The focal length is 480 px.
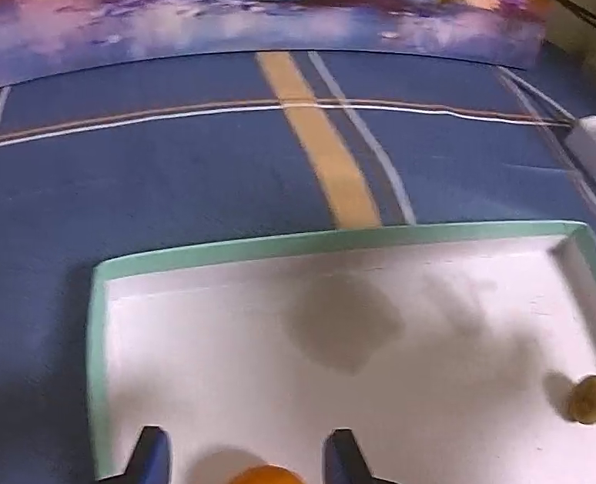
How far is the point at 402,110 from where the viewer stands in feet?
1.10

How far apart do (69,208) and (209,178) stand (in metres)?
0.08

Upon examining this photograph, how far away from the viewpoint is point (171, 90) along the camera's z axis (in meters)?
0.30

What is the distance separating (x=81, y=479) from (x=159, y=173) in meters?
0.17

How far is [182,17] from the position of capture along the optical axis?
30.9 centimetres

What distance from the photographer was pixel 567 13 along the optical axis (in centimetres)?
49.1

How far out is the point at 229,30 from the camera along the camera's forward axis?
0.33 meters

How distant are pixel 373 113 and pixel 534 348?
18.6 centimetres

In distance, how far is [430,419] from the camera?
0.21 m

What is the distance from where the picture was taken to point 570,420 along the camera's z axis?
22.1 centimetres

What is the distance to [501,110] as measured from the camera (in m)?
0.38

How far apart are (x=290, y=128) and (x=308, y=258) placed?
0.10 m

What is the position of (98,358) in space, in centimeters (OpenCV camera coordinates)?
(-7.7, 4.4, 16.7)

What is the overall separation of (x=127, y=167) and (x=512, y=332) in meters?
0.24

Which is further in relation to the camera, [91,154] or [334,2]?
[334,2]

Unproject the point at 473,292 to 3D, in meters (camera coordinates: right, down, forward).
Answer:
(0.100, 0.026, 0.254)

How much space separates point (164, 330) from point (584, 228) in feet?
0.86

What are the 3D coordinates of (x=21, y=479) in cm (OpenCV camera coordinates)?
(-11.5, 9.8, 15.5)

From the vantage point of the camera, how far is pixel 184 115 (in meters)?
0.29

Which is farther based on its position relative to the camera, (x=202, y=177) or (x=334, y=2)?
(x=334, y=2)

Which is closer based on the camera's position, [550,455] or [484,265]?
[550,455]

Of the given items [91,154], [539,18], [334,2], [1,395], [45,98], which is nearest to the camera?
[1,395]

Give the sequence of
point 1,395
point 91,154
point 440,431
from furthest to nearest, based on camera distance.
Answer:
1. point 91,154
2. point 440,431
3. point 1,395
